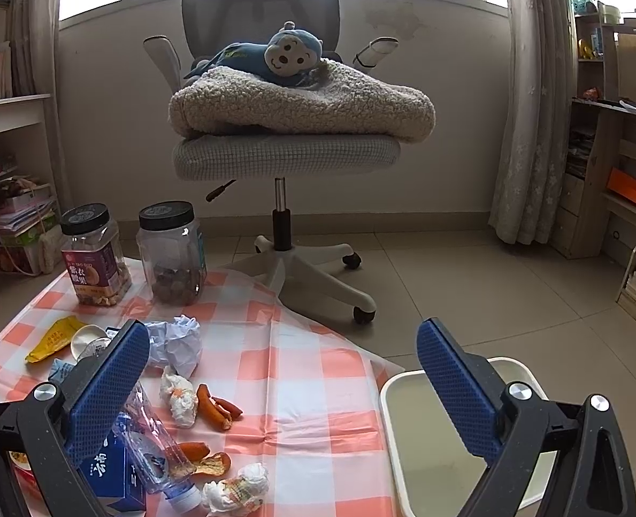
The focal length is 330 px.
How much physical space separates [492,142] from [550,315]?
85.9 centimetres

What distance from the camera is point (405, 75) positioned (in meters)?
1.188

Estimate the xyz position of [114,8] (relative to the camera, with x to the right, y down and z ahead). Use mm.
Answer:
(-846, -1061, 897)

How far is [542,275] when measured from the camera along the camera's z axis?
1.108 m

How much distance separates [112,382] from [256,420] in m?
0.294

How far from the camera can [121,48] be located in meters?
0.991

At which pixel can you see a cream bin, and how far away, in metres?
[397,396], 0.386 metres

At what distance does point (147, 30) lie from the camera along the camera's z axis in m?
0.978

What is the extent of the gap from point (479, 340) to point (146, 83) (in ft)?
4.948

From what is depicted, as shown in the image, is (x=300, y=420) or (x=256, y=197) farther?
(x=256, y=197)

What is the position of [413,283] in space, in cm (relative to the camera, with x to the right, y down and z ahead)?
(32.4, 8.7, 109.0)

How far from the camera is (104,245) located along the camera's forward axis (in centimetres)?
46.2

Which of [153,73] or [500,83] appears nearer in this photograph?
[153,73]

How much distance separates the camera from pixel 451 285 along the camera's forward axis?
1.077m

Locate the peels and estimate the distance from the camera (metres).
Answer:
(218, 409), 0.326 metres

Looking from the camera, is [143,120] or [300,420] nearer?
[300,420]

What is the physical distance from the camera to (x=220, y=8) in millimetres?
793

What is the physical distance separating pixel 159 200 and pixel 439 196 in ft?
4.164

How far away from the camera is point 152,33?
98.9 centimetres
